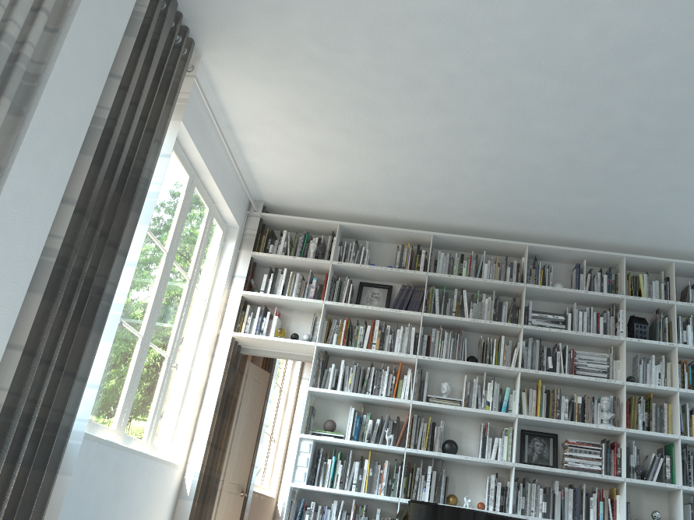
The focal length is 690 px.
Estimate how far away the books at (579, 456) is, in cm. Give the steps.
Opposite edges: (563, 455), (601, 458)
True span ≈ 30.2 cm
Apparent span = √((601 - 563)² + (458 - 455)²) = 38 px
Depth = focal length · true span / apparent span = 690 · 30.2 / 38 = 548.4 cm
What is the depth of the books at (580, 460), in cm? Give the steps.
Opposite edges: (563, 457), (601, 462)
True span ≈ 30.8 cm
Apparent span = √((601 - 563)² + (462 - 457)²) = 38 px
Depth = focal length · true span / apparent span = 690 · 30.8 / 38 = 559.3 cm
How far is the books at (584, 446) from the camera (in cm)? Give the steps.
Opposite edges: (562, 444), (601, 447)
True span ≈ 31.3 cm
Apparent span = √((601 - 562)² + (447 - 444)²) = 39 px
Depth = focal length · true span / apparent span = 690 · 31.3 / 39 = 553.8 cm
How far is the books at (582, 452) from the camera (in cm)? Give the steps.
Opposite edges: (563, 451), (600, 452)
True span ≈ 29.7 cm
Apparent span = √((600 - 563)² + (452 - 451)²) = 37 px
Depth = focal length · true span / apparent span = 690 · 29.7 / 37 = 553.9 cm
